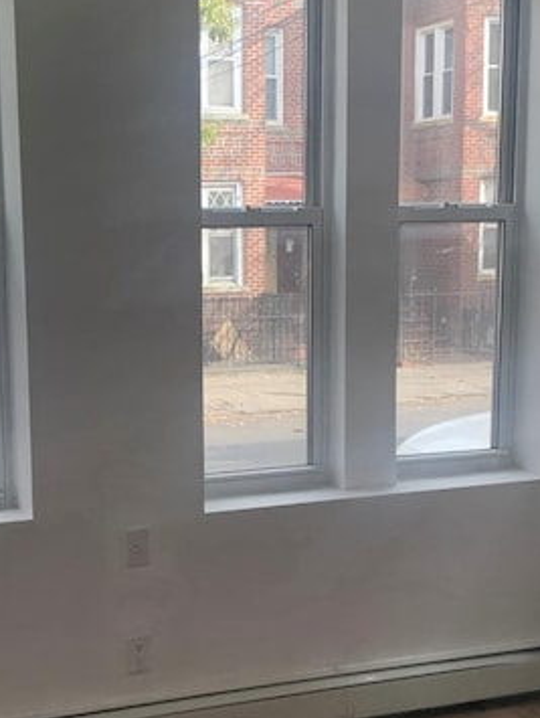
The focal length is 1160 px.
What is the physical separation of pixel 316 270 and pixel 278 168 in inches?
13.3

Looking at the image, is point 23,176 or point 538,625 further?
point 538,625

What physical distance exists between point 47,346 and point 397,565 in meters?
1.35

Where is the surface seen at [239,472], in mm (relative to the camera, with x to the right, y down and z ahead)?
(-99, 358, 3626)

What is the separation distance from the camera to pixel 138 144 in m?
3.27

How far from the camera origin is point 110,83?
3.22 m

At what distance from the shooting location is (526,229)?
3.98 m

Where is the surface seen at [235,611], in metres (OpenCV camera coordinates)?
(-0.11, 0.77, 3.50)

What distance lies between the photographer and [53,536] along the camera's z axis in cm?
324

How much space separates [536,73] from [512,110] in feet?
0.44

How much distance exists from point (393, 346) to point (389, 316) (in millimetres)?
99

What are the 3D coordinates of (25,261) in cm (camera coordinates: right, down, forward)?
(-67, -27, 314)

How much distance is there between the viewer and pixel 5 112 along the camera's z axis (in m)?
3.19

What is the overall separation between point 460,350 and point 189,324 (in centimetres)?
103

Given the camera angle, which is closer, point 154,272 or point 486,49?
point 154,272

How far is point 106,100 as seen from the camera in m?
3.22

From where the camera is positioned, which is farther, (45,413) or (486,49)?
(486,49)

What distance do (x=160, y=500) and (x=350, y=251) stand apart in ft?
3.18

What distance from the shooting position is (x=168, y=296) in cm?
334

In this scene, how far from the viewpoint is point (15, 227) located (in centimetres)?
317

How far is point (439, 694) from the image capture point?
3742 mm
